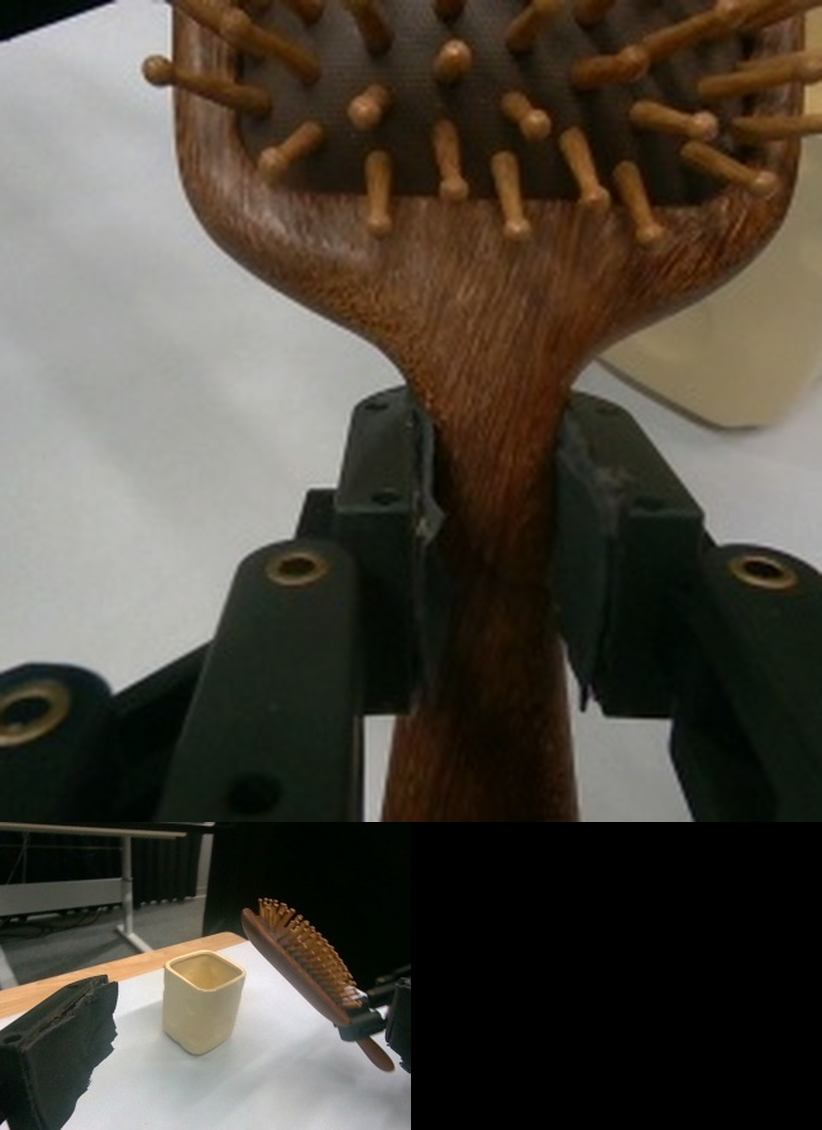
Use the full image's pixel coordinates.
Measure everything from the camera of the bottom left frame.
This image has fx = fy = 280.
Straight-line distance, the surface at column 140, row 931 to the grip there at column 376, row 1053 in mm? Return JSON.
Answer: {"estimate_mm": 1957}
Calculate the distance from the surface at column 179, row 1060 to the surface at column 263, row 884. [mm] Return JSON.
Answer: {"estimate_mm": 1329}
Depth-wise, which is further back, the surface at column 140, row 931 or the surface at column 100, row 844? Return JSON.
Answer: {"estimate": "surface at column 140, row 931"}
